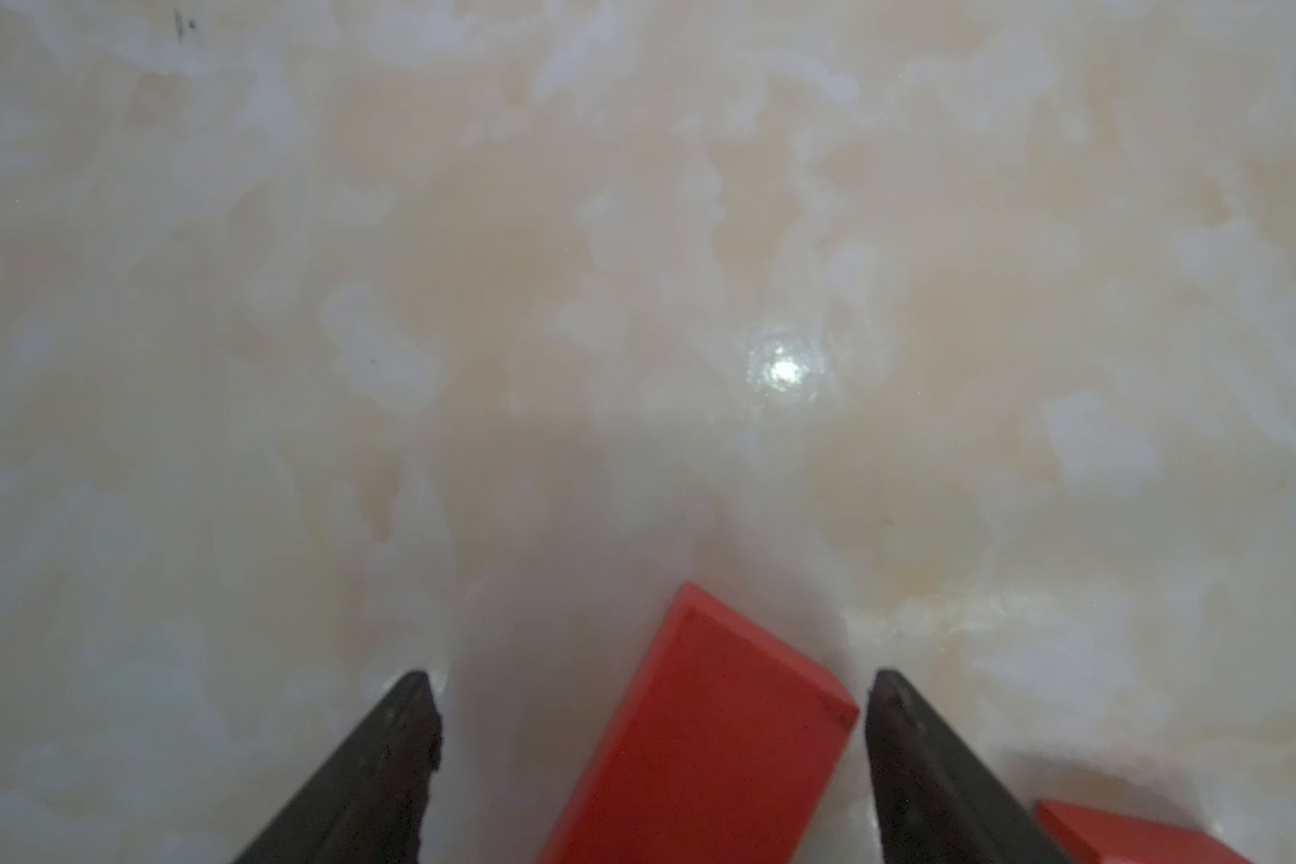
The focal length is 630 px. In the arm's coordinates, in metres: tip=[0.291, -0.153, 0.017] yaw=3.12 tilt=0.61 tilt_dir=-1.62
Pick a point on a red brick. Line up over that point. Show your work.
Red brick: at (698, 777)
Spot straight below the gripper: (655, 708)
Gap right in the picture ≈ 0.005 m
Gap up in the picture ≈ -0.005 m
Picture right, in the arm's axes = (cos(yaw), sin(yaw)) = (cos(3.12), sin(3.12)) = (-1.000, 0.022)
Picture up, in the arm's axes = (-sin(yaw), cos(yaw)) = (-0.022, -1.000)
Move = gap right × picture right + gap up × picture up = 0.005 × (-1.000, 0.022) + (-0.005) × (-0.022, -1.000) = (-0.005, 0.005) m
Target = tip + move = (0.291, -0.153) + (-0.005, 0.005) = (0.286, -0.148) m
Distance to move = √((-0.005)² + 0.005²) = 0.007 m
Lined up already (within 0.02 m)? 0.007 < 0.02, so yes
